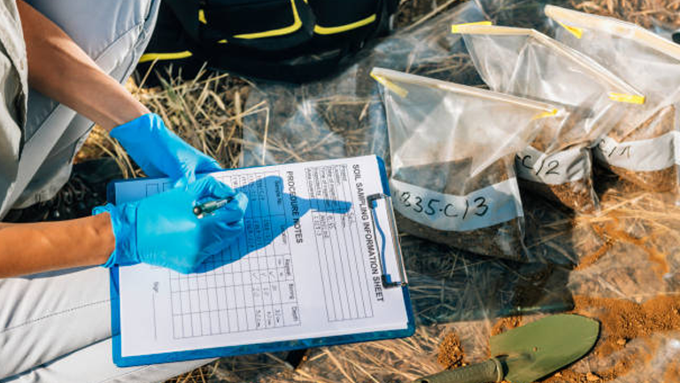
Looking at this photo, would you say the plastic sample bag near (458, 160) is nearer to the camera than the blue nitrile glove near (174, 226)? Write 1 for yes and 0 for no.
0
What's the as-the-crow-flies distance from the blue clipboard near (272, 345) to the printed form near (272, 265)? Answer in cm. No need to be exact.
Roughly 8 centimeters
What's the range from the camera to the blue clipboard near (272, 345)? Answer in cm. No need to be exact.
Roughly 74 centimeters
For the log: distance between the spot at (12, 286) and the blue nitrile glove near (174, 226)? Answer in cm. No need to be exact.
Roughly 21 centimeters
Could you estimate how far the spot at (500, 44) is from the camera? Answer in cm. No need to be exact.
Roughly 92 centimeters
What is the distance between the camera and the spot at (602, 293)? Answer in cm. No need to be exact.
Roughly 98 centimeters
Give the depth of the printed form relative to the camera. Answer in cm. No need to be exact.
Roughly 75 centimeters
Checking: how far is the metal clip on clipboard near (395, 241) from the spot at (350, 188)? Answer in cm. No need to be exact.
Roughly 8 centimeters
